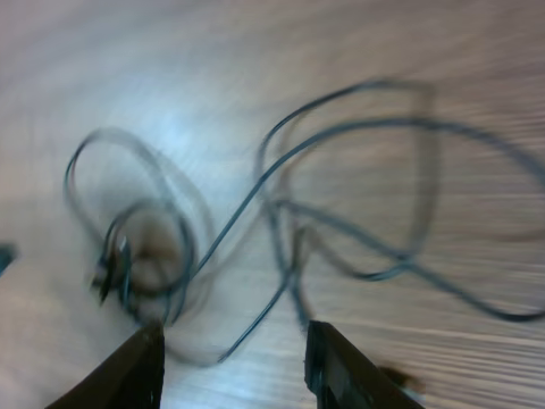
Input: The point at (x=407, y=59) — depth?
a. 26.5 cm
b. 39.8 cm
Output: a
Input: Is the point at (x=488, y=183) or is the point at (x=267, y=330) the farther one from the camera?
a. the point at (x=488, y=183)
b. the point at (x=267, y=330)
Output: b
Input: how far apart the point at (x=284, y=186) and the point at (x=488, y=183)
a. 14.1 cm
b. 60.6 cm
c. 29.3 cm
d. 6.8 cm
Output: a
